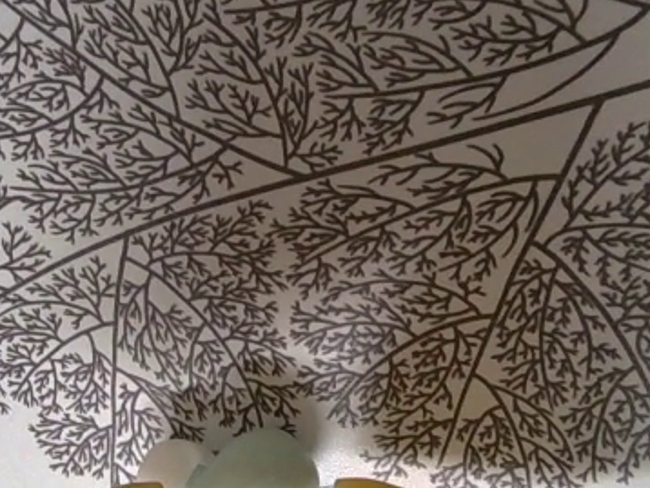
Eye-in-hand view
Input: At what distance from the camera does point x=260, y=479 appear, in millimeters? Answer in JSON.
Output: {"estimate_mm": 96}
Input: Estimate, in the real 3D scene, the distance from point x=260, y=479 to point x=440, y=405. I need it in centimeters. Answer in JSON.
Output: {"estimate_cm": 2.6}
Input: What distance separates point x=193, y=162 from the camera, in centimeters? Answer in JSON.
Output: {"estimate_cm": 9.2}
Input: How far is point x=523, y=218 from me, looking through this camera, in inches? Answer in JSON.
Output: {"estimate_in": 3.4}
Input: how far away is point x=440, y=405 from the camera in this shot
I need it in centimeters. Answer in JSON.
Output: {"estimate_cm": 9.8}
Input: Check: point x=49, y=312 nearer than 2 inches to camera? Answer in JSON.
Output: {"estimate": false}
